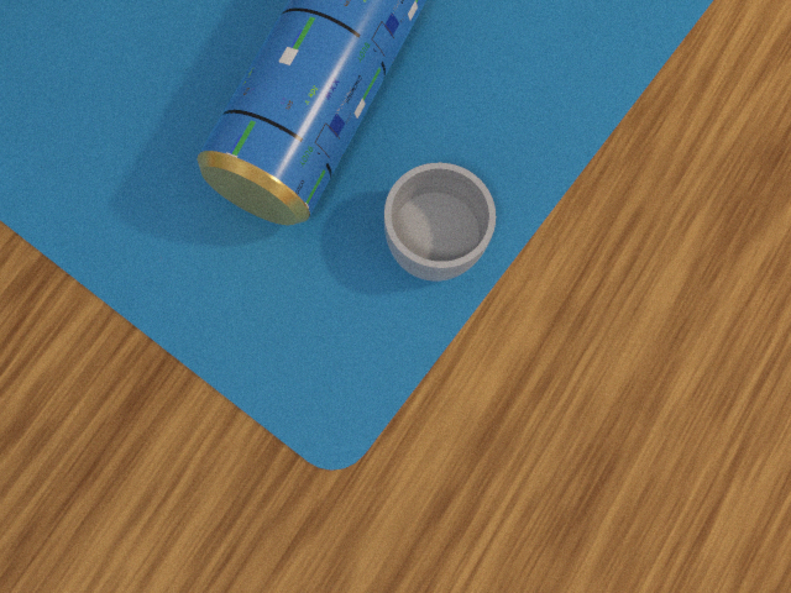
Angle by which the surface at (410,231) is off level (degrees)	0 deg
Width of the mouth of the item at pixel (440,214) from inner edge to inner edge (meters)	0.042 metres
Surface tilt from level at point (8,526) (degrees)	0 deg
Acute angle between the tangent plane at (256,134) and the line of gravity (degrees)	84 deg
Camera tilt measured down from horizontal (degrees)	74 deg
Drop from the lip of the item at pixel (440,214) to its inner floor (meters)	0.024 metres
